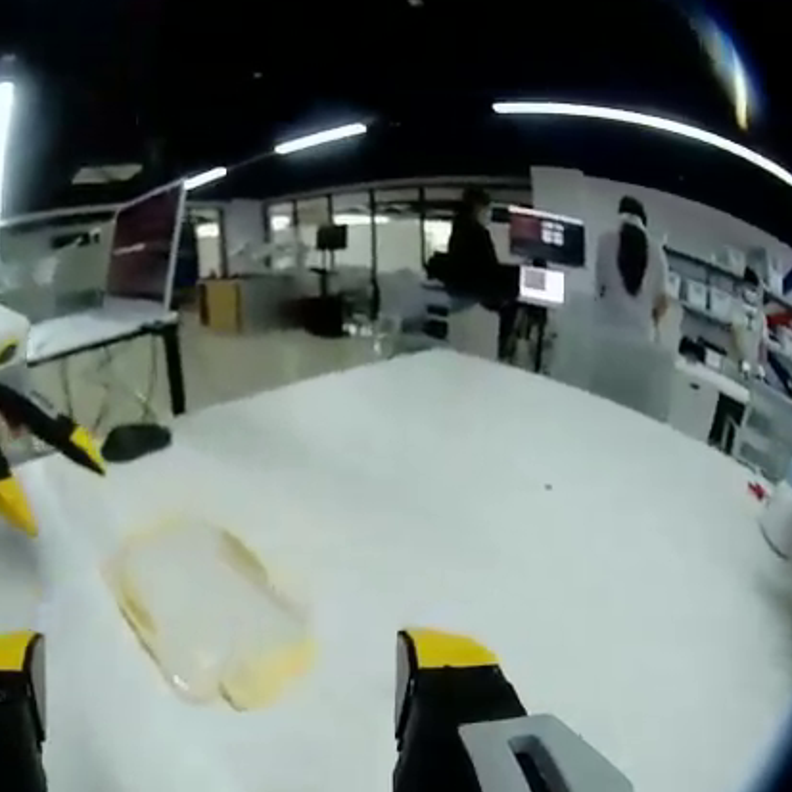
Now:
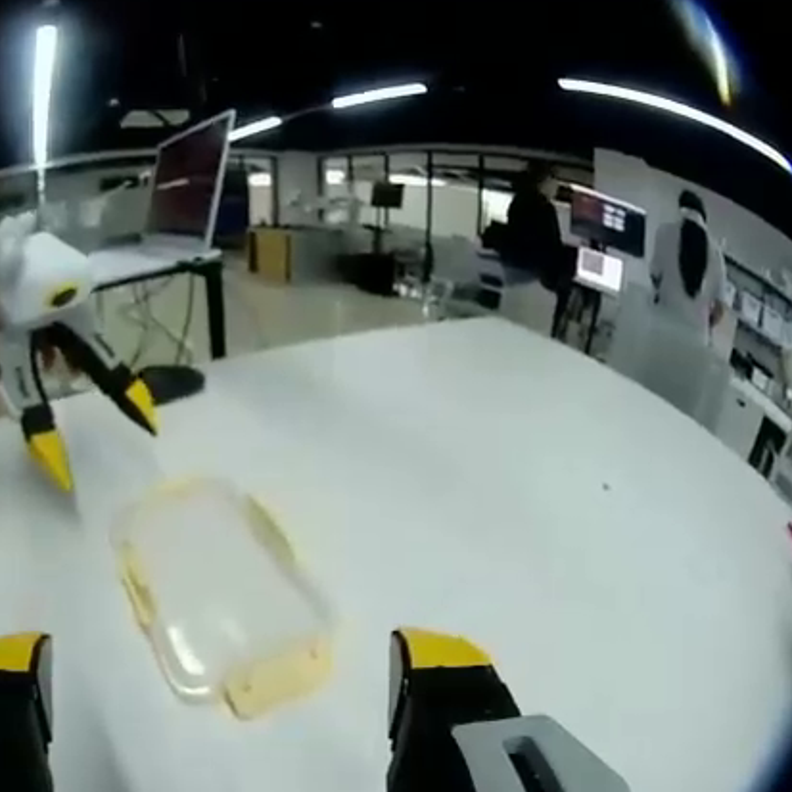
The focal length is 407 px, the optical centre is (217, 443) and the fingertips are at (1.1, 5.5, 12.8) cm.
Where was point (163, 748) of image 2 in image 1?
[175, 742]
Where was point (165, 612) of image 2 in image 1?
[164, 631]
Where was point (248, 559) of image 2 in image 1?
[229, 582]
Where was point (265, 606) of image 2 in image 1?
[249, 620]
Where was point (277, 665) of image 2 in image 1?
[268, 666]
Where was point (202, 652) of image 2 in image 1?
[198, 661]
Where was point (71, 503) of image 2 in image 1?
[66, 550]
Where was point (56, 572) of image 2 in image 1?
[59, 607]
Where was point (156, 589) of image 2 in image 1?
[154, 613]
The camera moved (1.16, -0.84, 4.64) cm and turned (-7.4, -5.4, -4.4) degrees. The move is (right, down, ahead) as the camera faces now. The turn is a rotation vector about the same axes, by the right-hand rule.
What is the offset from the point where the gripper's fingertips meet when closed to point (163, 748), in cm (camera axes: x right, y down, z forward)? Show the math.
In image 1: (175, 742)
Lens distortion: noticeable, but triangulation still works here
Without the rotation = (175, 742) rotated by (7.4, 5.4, 4.4) degrees = (196, 664)
Shift in y = 664 − 748 = -84 px
Pixels from centre = 664 − 443 = 221 px
Depth = (focal length × move down − pixels from centre × move ahead) / shift = (407 × (-0.84) − 221 × 4.64) / (-84) = (-341.88 − 1025.44) / (-84) = -1367.32 / (-84) = 16.3 cm
Right of the camera ≈ -2.7 cm
Down from the camera ≈ 15.6 cm
From the fingertips = (right, down, depth) − fingertips = (-2.7, 15.6, 16.3) − (1.1, 5.5, 12.8) = (-3.8, 10.1, 3.5) cm
Between the fingers? no
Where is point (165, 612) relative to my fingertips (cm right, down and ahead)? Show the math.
In image 1: (164, 631)
Lens distortion: too large to triangulate
Depth by eye ≈ 24.0 cm
Right of the camera ≈ -3.3 cm
Down from the camera ≈ 10.7 cm
From the fingertips = (right, down, depth) − fingertips = (-3.3, 10.7, 24.0) − (1.1, 5.5, 12.8) = (-4.4, 5.2, 11.2) cm
Between the fingers? no
